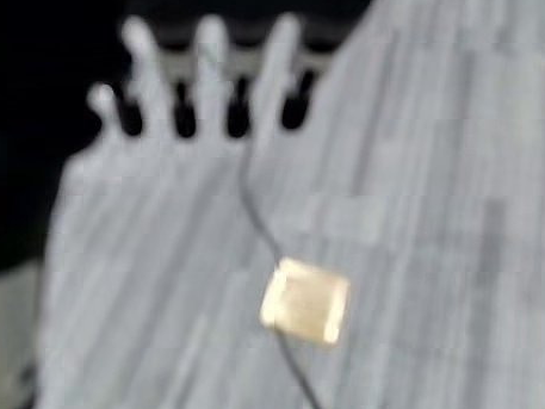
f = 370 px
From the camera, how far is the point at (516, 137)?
Depth: 75 centimeters.
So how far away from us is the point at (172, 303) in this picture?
Around 70 centimeters.
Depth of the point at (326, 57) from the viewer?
It's roughly 11 centimeters from the lens.
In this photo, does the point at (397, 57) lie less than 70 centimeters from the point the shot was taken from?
no
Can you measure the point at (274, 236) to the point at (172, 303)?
Roughly 23 centimeters in a straight line.
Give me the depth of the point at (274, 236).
Looks like 72 centimeters.
